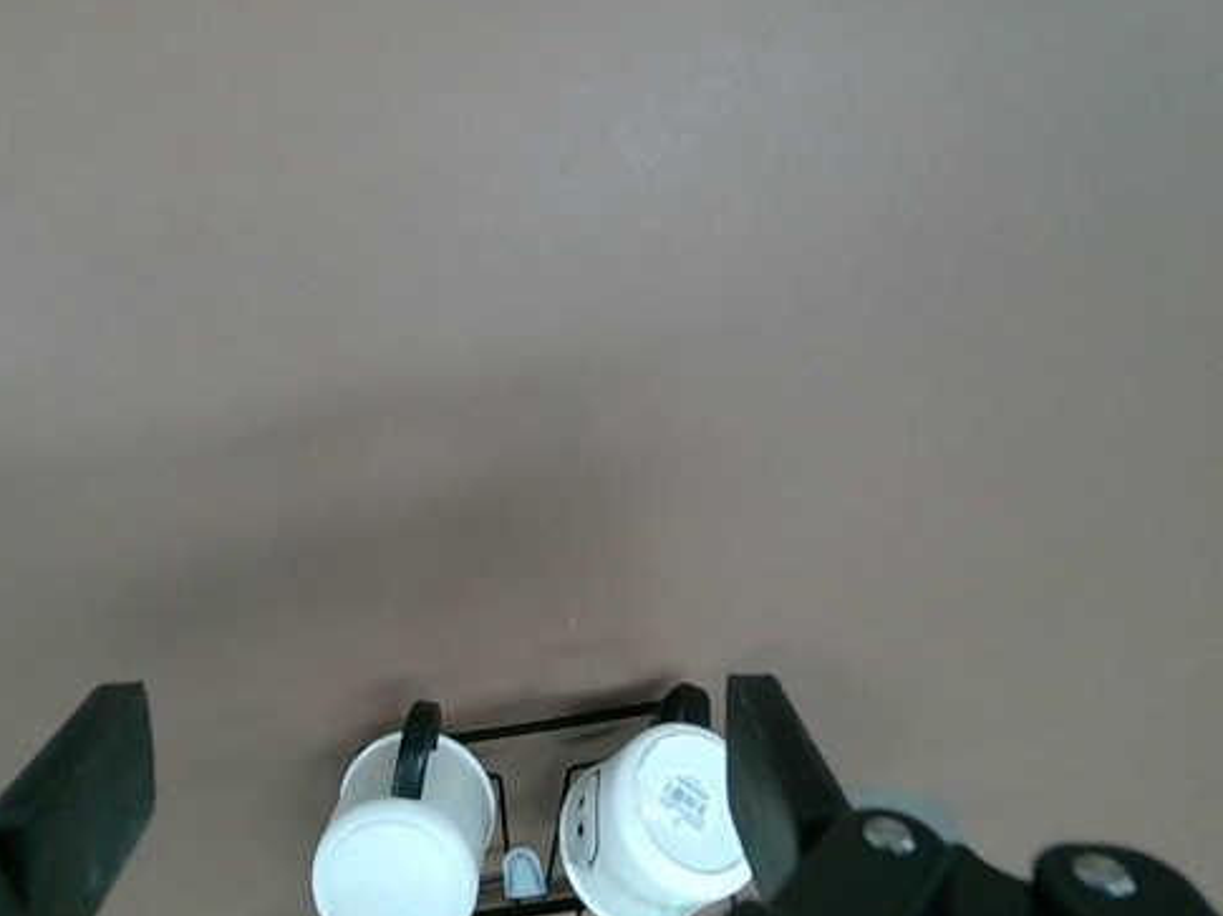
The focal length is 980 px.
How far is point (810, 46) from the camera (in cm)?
58.9
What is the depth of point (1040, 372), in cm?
60.6
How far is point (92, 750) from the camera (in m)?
0.13
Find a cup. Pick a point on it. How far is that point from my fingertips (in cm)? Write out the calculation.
Where the fingertips would meet: at (441, 695), depth ≈ 16.4 cm
Cup: at (407, 839), depth ≈ 49.6 cm
Forward = object depth − fingertip depth = 49.6 − 16.4 = 33.2 cm
Right of the fingertips ≈ -4.0 cm
Down from the fingertips ≈ 19.5 cm
Total distance = √(forward² + right² + down²) = √(33.2² + (-4.0)² + 19.5²) = 38.7 cm
